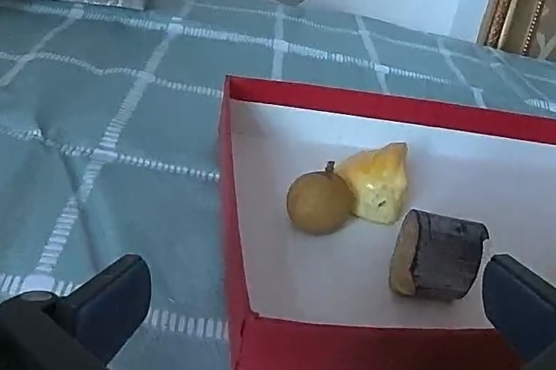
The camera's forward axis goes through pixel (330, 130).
Provide the 3D position vector of the yellow chunk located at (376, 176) in the camera's frame, axes x right, y down, z forward, in cm.
[2.9, 2.5, 27.8]
